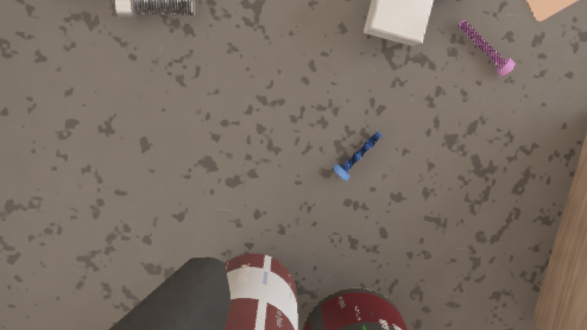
Relative to the jaws, the side-to-side position of the bolt at column 487, row 49 is 2.4 inches right.
Relative to the jaws, the side-to-side position of the bolt at column 150, row 5 is 5.2 inches left.
Relative to the jaws, the side-to-side position of the bolt at column 355, row 157 is 0.7 inches left.
Relative to the jaws, the side-to-side position of the point at column 327, row 316 is 1.4 inches left.
Measured along the approach axis, the fingertips are short of the bolt at column 355, row 157 by 8.6 inches.
